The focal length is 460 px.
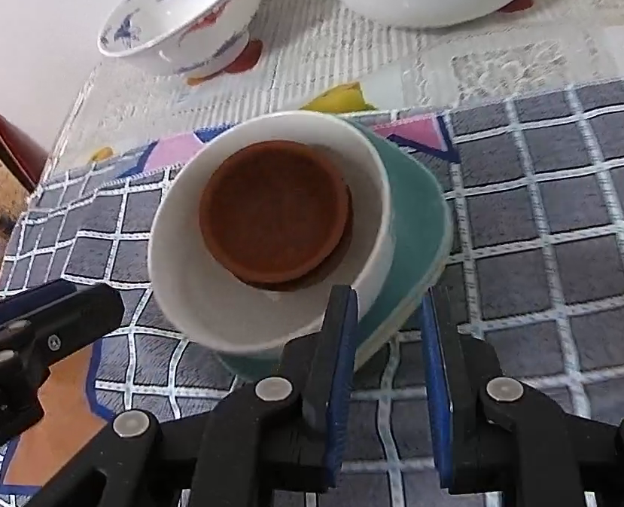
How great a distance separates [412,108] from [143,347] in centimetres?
23.4

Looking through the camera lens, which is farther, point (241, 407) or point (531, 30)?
point (531, 30)

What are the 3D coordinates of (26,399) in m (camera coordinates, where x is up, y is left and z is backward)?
(-0.038, 0.071, -0.095)

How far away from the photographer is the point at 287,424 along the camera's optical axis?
3.18 inches

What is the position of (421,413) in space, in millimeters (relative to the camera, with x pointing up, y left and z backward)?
(-73, -46, -195)

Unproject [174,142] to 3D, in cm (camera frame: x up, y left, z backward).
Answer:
(8.6, 11.3, -35.6)

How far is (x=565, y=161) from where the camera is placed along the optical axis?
0.758ft

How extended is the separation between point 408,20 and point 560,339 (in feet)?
0.781

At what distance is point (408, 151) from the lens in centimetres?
27.9

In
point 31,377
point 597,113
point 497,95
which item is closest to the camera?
point 31,377

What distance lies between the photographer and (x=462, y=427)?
71mm

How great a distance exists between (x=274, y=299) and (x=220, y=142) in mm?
88

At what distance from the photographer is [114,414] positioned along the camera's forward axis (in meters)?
0.269

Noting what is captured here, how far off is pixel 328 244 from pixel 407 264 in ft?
0.119

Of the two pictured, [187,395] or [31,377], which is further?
[187,395]

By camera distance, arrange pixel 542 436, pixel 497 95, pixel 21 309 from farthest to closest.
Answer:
pixel 497 95 → pixel 21 309 → pixel 542 436

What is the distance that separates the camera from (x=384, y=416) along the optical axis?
0.202 metres

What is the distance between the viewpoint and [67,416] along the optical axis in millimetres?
275

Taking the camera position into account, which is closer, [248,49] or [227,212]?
[227,212]

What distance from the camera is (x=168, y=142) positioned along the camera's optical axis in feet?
1.182

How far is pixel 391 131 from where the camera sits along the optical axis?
0.288 meters

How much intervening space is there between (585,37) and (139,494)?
0.344 meters

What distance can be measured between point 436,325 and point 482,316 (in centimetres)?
13.5
